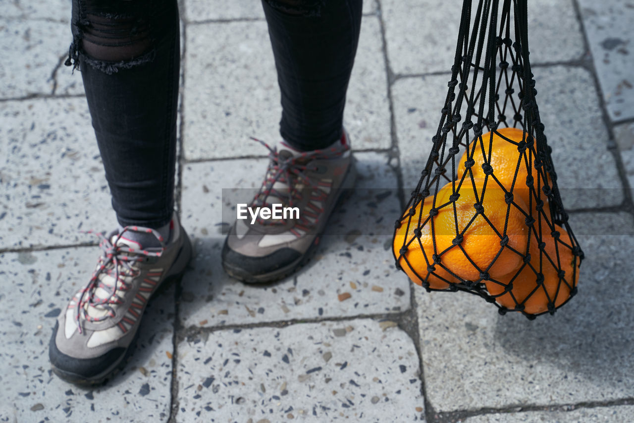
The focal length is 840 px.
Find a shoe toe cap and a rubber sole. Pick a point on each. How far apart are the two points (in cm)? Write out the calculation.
Shoe toe cap: at (258, 264), depth: about 102.6 cm
Rubber sole: at (131, 348), depth: about 99.1 cm
Difference across the image: about 17.8 cm
Depth difference = 102.6 - 99.1 = 3.5 cm
Distance = sqrt(difference across the image^2 + depth difference^2) = sqrt(17.8^2 + 3.5^2) = 18.1 cm
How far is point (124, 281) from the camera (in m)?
0.980
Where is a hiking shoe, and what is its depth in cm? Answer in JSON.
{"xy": [115, 303], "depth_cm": 97.4}
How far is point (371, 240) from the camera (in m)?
1.086
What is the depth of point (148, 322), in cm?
102.1
